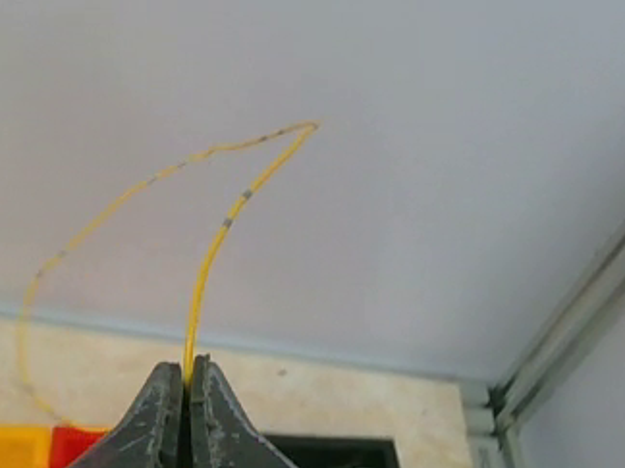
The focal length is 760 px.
The distance between the camera and point [99, 49] comes out to 47.3 cm.
Point [556, 347] is farther from the camera than point [477, 166] by 10.9 cm.
When point [487, 332] and point [53, 37] are compared by camera distance, the farther is point [487, 332].
From the lens, point [10, 131] is about 51.3 cm away.
Looking through the camera, point [303, 126] is about 52.1 cm away.
The distance of point [556, 347] from point [487, 332] is about 5.7 cm.
